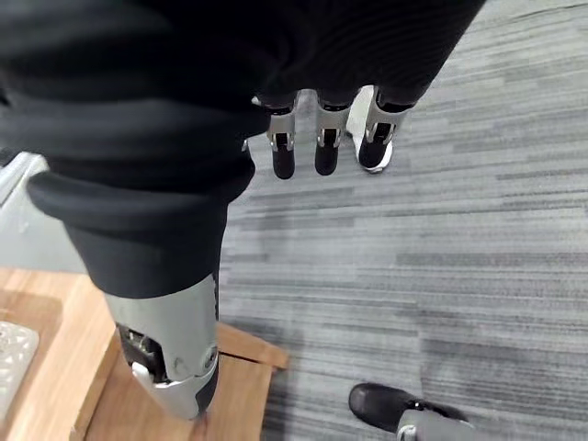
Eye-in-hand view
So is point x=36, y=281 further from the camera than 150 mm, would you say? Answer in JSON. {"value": true}
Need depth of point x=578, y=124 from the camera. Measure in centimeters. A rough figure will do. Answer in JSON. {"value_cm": 68}
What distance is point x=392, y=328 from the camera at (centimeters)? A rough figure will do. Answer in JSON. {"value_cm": 60}
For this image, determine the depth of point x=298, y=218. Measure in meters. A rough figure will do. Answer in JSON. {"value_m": 0.82}
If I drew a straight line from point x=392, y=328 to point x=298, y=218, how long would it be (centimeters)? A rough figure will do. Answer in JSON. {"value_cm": 39}
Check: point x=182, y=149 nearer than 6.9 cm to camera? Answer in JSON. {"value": true}
